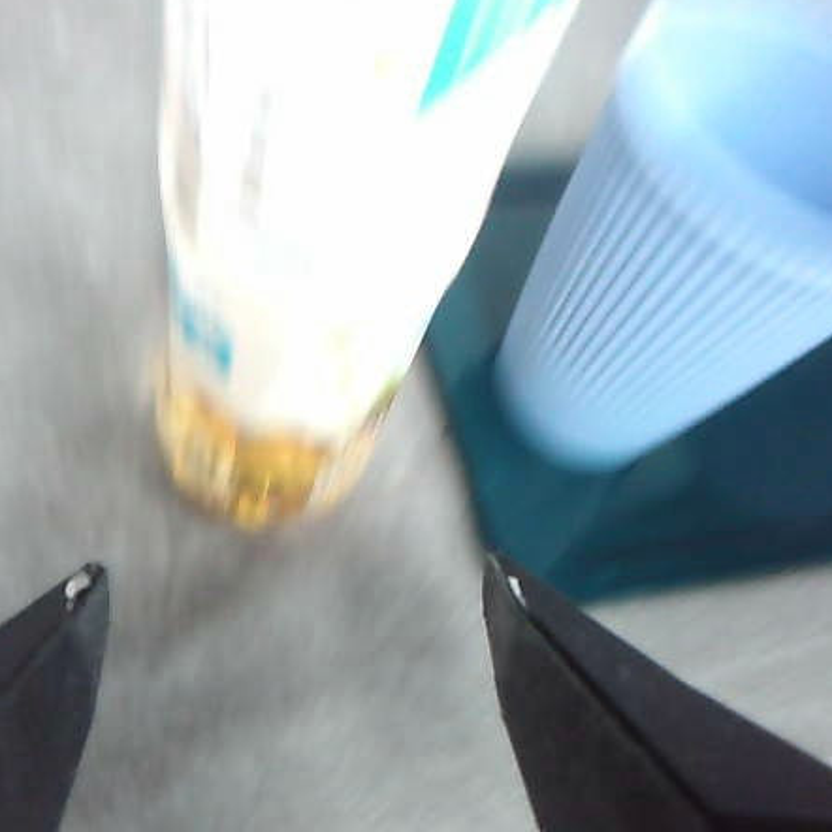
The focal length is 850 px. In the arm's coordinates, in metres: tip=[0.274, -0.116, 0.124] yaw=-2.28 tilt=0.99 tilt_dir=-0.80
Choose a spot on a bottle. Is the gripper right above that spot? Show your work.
Bottle: pixel (352, 74)
Going straight down, the gripper lands at: (245, 756)
Offset right in the image: about -0.001 m
Offset up in the image: about 0.045 m
Image right, in the arm's axes = (cos(yaw), sin(yaw)) = (cos(-2.28), sin(-2.28)) = (-0.651, -0.759)
Image up, in the arm's axes = (-sin(yaw), cos(yaw)) = (0.759, -0.651)
Move = offset right * image right + offset up * image up = -0.001 * (-0.651, -0.759) + 0.045 * (0.759, -0.651) = (0.035, -0.029) m
New position = tip + move = (0.274, -0.116) + (0.035, -0.029) = (0.309, -0.145) m
Distance to move = sqrt(0.035^2 + (-0.029)^2) = 0.045 m
Lined up (within 0.02 m)? 0.045 >= 0.02, so no
